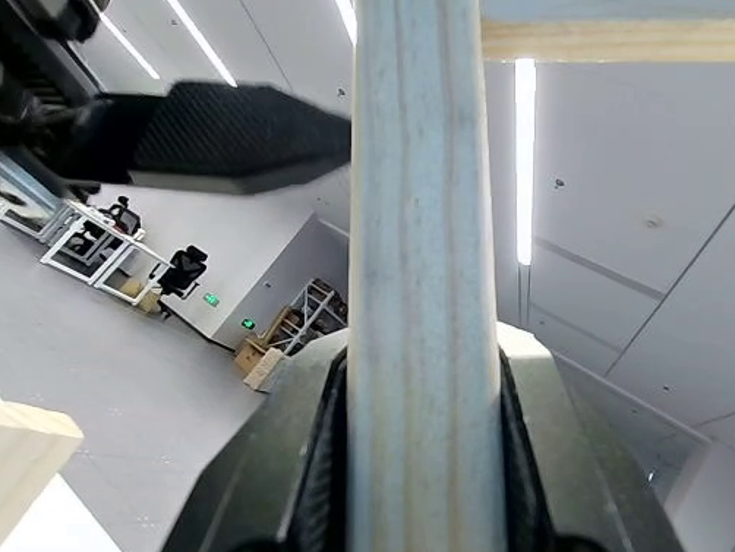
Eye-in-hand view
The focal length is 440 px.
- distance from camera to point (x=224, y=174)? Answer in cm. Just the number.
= 13.1
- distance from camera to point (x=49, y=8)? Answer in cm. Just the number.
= 13.1
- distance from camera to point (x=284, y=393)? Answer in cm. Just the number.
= 6.8
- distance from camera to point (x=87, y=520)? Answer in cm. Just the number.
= 53.6
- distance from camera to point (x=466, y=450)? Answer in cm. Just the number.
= 6.4
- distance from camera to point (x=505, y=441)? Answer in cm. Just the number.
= 6.5
